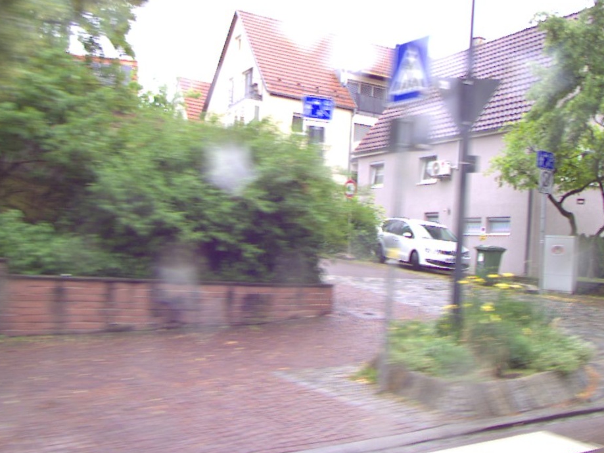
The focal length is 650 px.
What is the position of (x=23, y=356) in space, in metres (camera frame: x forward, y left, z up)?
(7.33, 3.28, -1.46)

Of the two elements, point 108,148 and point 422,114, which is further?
point 108,148

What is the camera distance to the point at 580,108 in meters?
15.4

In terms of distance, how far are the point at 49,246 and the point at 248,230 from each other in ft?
10.5

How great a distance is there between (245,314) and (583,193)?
17.6 meters

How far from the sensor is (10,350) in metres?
7.50

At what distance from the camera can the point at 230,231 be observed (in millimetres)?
9923

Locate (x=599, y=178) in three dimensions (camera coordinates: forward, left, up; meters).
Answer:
(21.07, -9.20, 1.43)

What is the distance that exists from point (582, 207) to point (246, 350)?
18.9 m

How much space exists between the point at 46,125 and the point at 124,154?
1224 mm

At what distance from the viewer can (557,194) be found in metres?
20.3

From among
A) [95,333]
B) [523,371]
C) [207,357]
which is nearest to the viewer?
[523,371]

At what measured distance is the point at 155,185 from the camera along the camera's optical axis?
9.14m

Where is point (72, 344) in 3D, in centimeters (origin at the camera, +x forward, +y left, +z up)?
(823, 302, -148)

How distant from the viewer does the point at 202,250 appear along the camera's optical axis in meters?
10.8

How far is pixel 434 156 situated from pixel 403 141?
811 inches

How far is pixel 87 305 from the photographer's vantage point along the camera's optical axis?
8721mm

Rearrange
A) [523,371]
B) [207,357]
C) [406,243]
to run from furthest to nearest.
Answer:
[406,243], [207,357], [523,371]

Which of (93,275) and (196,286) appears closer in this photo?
(93,275)

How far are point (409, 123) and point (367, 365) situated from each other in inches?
96.5

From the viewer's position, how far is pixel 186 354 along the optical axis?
308 inches

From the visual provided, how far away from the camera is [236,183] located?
413 inches

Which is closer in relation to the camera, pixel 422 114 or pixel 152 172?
pixel 422 114
